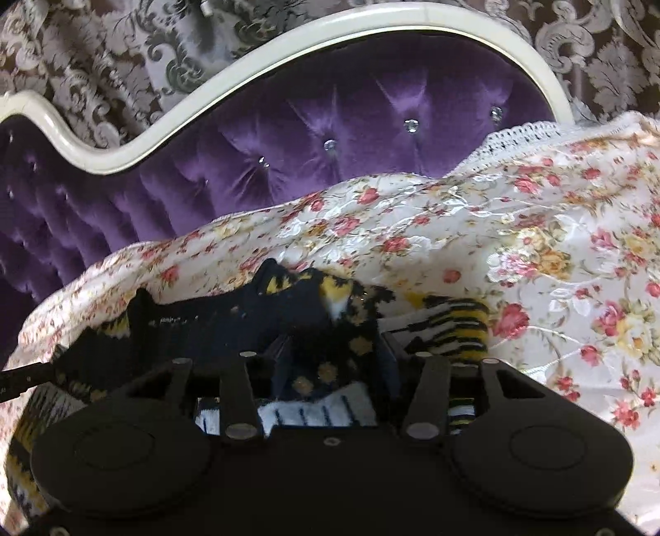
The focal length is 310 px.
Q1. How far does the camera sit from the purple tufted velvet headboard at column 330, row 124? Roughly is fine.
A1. around 31 cm

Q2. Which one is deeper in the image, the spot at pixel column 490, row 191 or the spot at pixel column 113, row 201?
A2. the spot at pixel column 113, row 201

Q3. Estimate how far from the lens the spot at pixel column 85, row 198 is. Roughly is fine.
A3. around 43 cm

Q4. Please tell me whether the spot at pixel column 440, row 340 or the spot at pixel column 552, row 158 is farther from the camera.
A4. the spot at pixel column 552, row 158

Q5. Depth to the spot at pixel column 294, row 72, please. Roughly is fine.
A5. around 29 cm

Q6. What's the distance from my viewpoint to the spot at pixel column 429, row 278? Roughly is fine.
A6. around 20 cm

